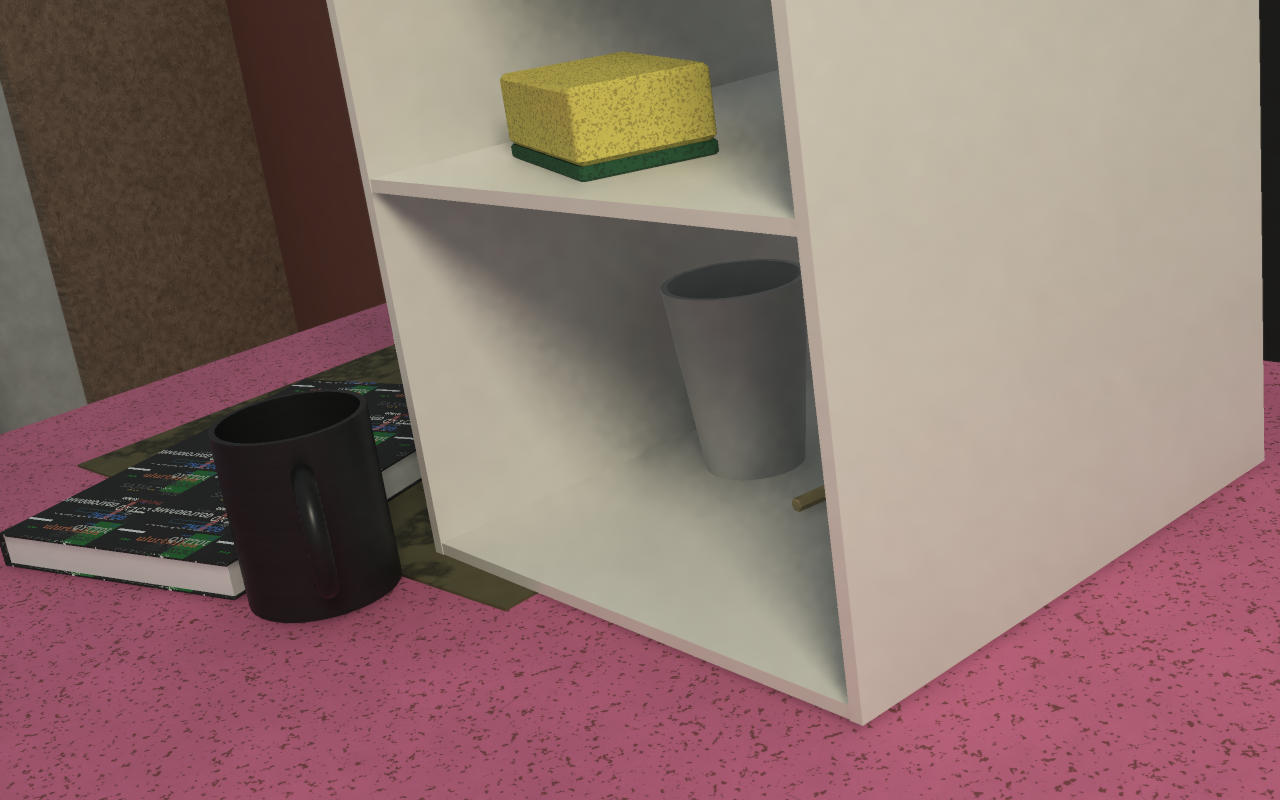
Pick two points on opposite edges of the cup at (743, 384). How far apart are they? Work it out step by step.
Physical span ≈ 11.1 cm
Opposite edges: (728, 262), (755, 479)
Span in the image = √((755 − 728)² + (479 − 262)²) = 219 px
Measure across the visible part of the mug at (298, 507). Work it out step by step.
Physical span ≈ 6.9 cm
Opposite edges: (230, 524), (384, 488)
Span in the image = √((384 − 230)² + (524 − 488)²) = 158 px
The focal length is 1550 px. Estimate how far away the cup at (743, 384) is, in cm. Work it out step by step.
Distance = focal length × physical span ÷ span in the image = 1550 × 11.1 ÷ 219 = 78.6 cm
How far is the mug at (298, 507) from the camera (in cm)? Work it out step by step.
Distance = focal length × physical span ÷ span in the image = 1550 × 6.9 ÷ 158 = 67.7 cm
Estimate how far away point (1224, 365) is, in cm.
66.7
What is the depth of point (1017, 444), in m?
0.575
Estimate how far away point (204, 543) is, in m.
0.741
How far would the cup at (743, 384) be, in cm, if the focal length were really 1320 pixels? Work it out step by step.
Distance = focal length × physical span ÷ span in the image = 1320 × 11.1 ÷ 219 = 66.9 cm
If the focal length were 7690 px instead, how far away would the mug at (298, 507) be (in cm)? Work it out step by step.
Distance = focal length × physical span ÷ span in the image = 7690 × 6.9 ÷ 158 = 335.8 cm
